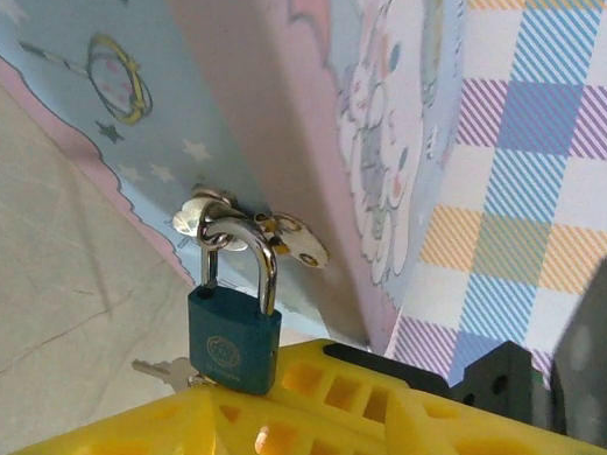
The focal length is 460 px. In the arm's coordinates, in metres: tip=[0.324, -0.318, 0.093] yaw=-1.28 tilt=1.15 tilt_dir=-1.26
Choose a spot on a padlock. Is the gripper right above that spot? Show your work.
Padlock: pixel (233, 336)
Spot straight below the gripper: (42, 327)
Gap right in the image ≈ 0.015 m
Gap up in the image ≈ 0.003 m
Image right, in the arm's axes = (cos(yaw), sin(yaw)) = (cos(-1.28), sin(-1.28)) = (0.287, -0.958)
Image up, in the arm's axes = (-sin(yaw), cos(yaw)) = (0.958, 0.287)
Move = gap right * image right + gap up * image up = 0.015 * (0.287, -0.958) + 0.003 * (0.958, 0.287) = (0.007, -0.014) m
New position = tip + move = (0.324, -0.318) + (0.007, -0.014) = (0.331, -0.332) m
Length of the move = sqrt(0.007^2 + (-0.014)^2) = 0.016 m
Lined up (within 0.02 m)? 0.016 < 0.02, so yes
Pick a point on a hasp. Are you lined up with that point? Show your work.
Hasp: pixel (286, 243)
Spot straight below the gripper: (42, 327)
Gap right in the image ≈ 0.023 m
Gap up in the image ≈ 0.027 m
Image right, in the arm's axes = (cos(yaw), sin(yaw)) = (cos(-1.28), sin(-1.28)) = (0.287, -0.958)
Image up, in the arm's axes = (-sin(yaw), cos(yaw)) = (0.958, 0.287)
Move = gap right * image right + gap up * image up = 0.023 * (0.287, -0.958) + 0.027 * (0.958, 0.287) = (0.032, -0.014) m
New position = tip + move = (0.324, -0.318) + (0.032, -0.014) = (0.356, -0.332) m
Length of the move = sqrt(0.032^2 + (-0.014)^2) = 0.035 m
Lined up (within 0.02 m)? 0.035 >= 0.02, so no
